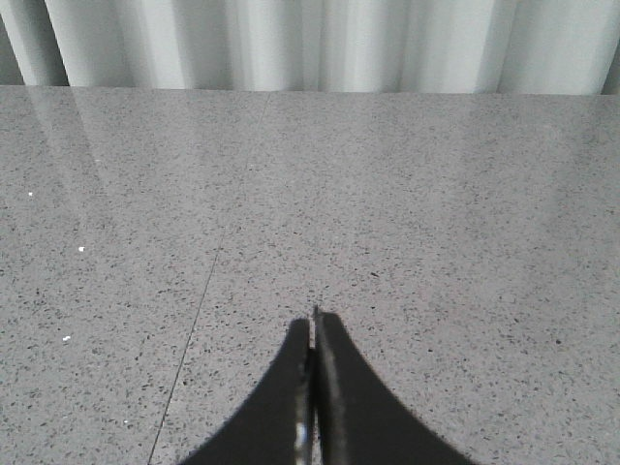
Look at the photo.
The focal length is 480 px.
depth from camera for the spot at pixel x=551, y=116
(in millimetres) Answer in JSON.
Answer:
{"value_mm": 577}
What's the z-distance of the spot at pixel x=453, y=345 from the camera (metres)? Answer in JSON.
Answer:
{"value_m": 0.306}
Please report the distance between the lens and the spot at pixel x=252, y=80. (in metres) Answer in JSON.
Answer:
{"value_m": 0.658}
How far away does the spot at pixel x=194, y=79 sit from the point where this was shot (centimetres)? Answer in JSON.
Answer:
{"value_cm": 65.1}
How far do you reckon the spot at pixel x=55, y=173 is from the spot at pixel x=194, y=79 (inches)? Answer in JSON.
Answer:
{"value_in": 9.7}
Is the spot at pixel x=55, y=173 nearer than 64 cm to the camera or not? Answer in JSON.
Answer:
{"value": true}
